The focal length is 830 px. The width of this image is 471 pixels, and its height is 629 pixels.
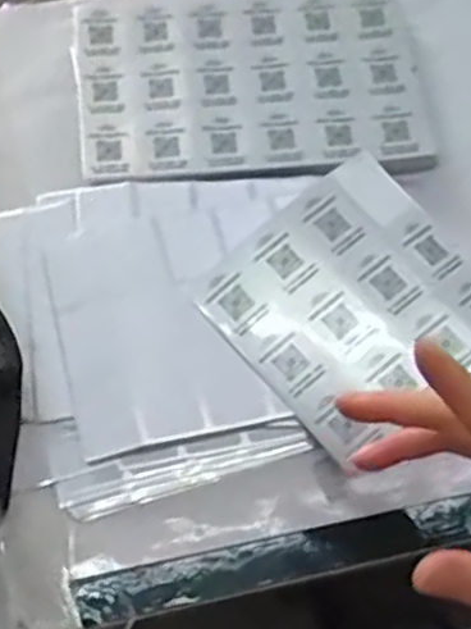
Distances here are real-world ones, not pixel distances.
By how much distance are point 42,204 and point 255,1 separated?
7.70 inches

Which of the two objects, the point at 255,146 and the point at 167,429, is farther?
the point at 255,146

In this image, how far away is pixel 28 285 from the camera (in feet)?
1.51

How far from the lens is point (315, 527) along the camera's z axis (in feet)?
1.42

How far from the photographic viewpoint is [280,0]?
1.845ft

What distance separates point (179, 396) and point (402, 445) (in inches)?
5.12

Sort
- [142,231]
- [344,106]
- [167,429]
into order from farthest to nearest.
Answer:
[344,106] > [142,231] > [167,429]

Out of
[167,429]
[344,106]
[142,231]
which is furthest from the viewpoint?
[344,106]

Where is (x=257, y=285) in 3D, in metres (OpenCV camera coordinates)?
(0.011, -0.014, 0.457)

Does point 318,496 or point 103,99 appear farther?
point 103,99

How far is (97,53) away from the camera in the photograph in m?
0.54

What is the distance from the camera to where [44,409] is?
0.43m

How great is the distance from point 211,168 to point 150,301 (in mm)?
95

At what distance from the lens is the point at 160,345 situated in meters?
0.45

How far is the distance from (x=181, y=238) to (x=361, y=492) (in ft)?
0.56

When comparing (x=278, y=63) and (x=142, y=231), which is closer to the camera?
(x=142, y=231)

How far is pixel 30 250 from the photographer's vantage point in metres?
0.47

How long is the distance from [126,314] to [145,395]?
1.88 inches

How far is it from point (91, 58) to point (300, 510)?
30.3 cm

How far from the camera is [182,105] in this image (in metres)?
0.52

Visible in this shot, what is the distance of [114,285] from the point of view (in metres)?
0.46

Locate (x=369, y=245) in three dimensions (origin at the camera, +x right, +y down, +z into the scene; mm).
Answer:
(70, -35, 466)

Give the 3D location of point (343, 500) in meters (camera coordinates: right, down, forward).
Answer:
(0.056, 0.097, 0.434)
